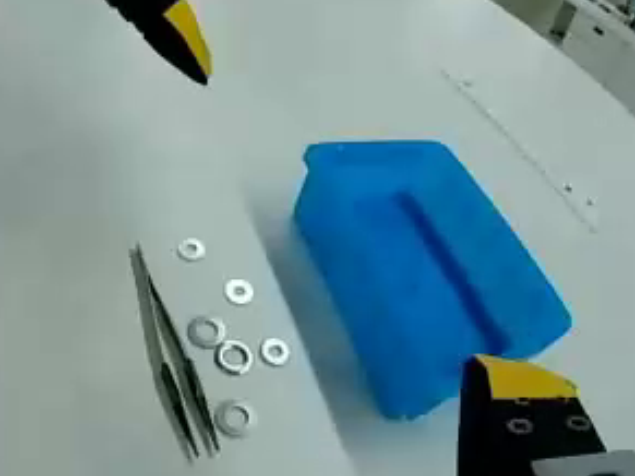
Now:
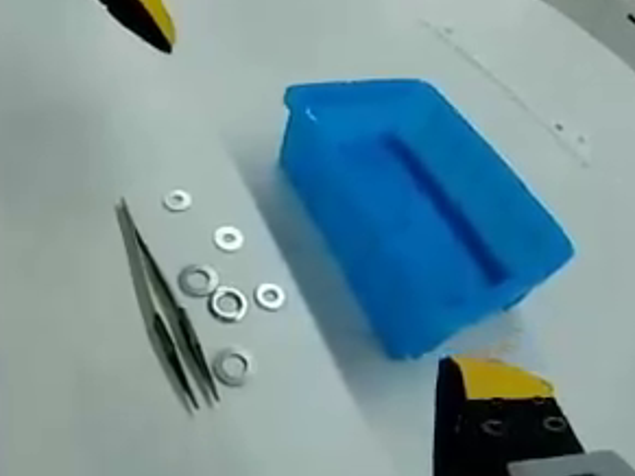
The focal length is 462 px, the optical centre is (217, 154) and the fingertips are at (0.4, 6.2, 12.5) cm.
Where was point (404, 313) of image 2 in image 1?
[404, 375]
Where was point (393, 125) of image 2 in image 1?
[407, 185]
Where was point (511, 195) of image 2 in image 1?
[517, 264]
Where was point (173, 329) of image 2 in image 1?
[179, 378]
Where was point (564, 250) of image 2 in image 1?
[562, 322]
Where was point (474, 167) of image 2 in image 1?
[483, 233]
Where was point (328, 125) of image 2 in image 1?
[345, 183]
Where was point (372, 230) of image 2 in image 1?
[380, 290]
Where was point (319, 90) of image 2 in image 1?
[339, 149]
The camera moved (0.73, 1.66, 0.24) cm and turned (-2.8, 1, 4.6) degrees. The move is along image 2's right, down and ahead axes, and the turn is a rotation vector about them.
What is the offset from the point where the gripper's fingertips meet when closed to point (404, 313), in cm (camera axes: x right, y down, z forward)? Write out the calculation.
Match in image 1: (404, 375)
Lens distortion: too large to triangulate
Depth by eye: about 19.0 cm
Right of the camera: about 8.6 cm
Down from the camera: about 7.2 cm
Offset = (right, down, depth) - fingertips = (8.6, 7.2, 19.0) - (0.4, 6.2, 12.5) = (8.2, 1.0, 6.5) cm
Between the fingers? no
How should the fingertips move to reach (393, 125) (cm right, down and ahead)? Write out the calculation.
Match in image 1: (407, 185)
Lens distortion: too large to triangulate
Depth by eye: about 32.7 cm
Right of the camera: about 13.2 cm
Down from the camera: about -2.2 cm
Offset = (right, down, depth) - fingertips = (13.2, -2.2, 32.7) - (0.4, 6.2, 12.5) = (12.8, -8.4, 20.2) cm
Between the fingers? no
